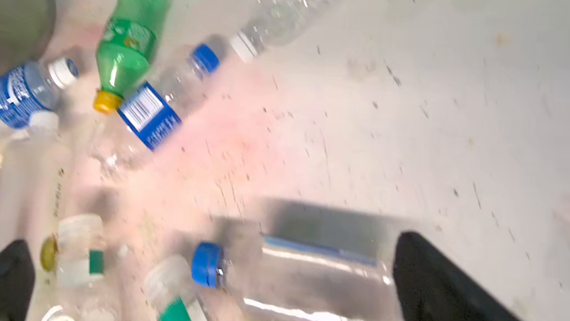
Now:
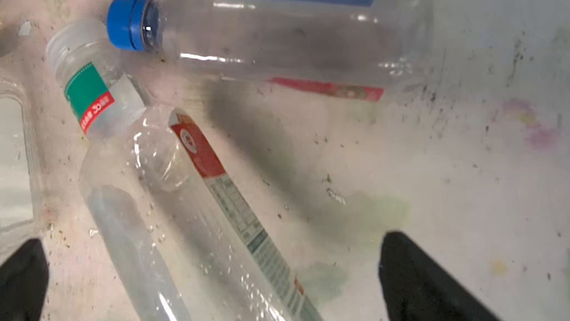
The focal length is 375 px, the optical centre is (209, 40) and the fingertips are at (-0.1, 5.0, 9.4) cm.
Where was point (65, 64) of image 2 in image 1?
[160, 295]
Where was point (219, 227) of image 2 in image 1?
out of view
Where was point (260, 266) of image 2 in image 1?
out of view
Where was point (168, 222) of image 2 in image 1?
out of view
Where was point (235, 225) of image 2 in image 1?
out of view
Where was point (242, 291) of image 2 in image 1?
out of view
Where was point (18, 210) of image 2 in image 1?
out of view
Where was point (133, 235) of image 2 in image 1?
out of view
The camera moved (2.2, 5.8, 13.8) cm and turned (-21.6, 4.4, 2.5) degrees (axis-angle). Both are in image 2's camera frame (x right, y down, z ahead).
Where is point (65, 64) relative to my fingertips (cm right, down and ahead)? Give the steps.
Match in image 1: (160, 295)
Lens distortion: small
Corrected for the turn = (160, 295) rotated by (21.6, -4.4, -2.5) degrees = (147, 128)
Shift in x = 147 − 65 = 82 px
Pixels from centre = 147 − 209 = -62 px
Depth = (focal length × move right − pixels from centre × move ahead) ÷ shift = (375 × 2.2 − (-62) × 13.8) ÷ 82 = (825 − (-855.6)) ÷ 82 = 1680.6 ÷ 82 = 20.5 cm
Right of the camera = (x − centre x) × depth ÷ focal length = (65 − 209) × 20.5 ÷ 375 = -7.9 cm
Down from the camera = (y − centre y) × depth ÷ focal length = (64 − 40) × 20.5 ÷ 375 = 1.3 cm
Offset = (right, down, depth) − fingertips = (-7.9, 1.3, 20.5) − (-0.1, 5.0, 9.4) = (-7.8, -3.7, 11.1) cm
Between the fingers? no
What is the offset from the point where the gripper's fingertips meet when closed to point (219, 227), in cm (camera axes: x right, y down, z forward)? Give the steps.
Match in image 1: out of view, so can't triangulate
Estimated depth ≈ 16.4 cm
Right of the camera ≈ 0.4 cm
Down from the camera ≈ 7.6 cm
Offset = (right, down, depth) − fingertips = (0.4, 7.6, 16.4) − (-0.1, 5.0, 9.4) = (0.5, 2.6, 7.0) cm
Between the fingers? no
